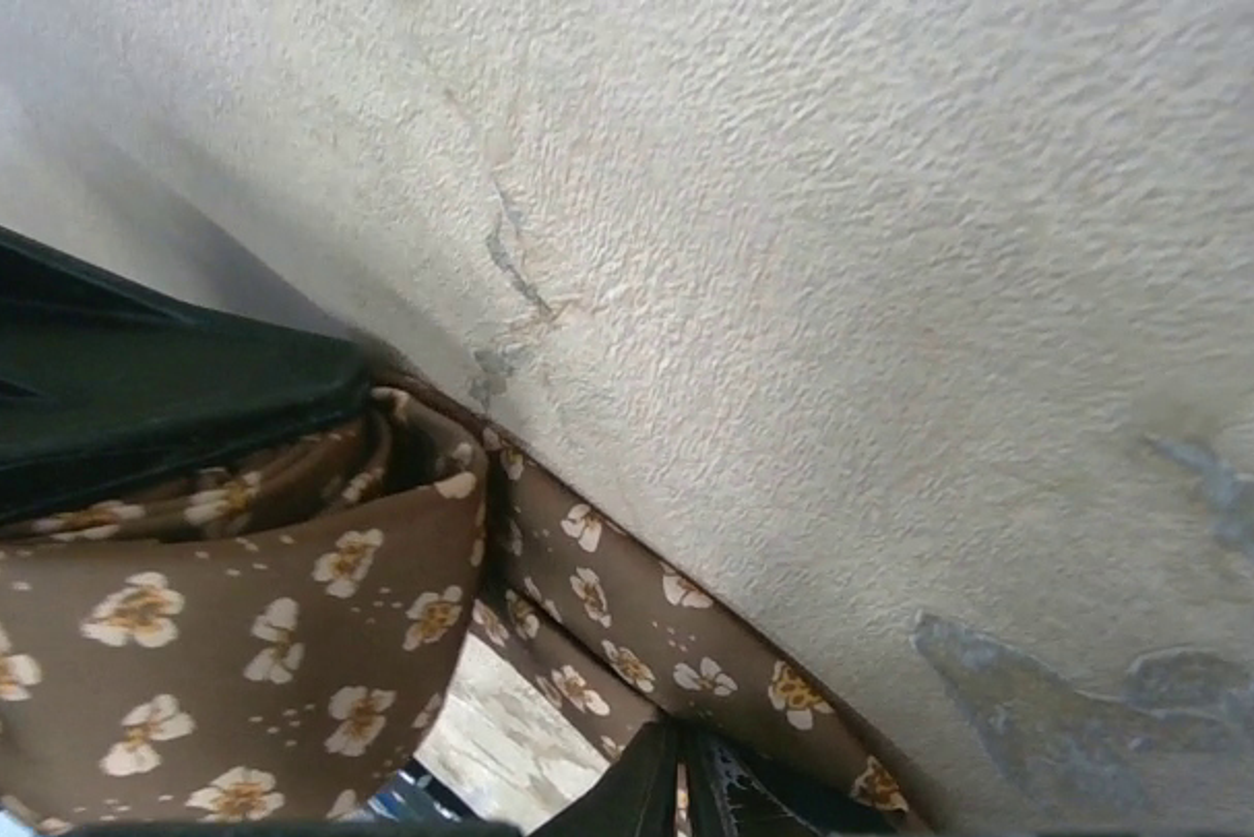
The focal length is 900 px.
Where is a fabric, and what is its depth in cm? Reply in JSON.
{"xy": [186, 639], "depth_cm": 10.4}
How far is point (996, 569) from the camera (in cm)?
8.7
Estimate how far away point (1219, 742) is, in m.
0.08
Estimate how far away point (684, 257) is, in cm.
8.7
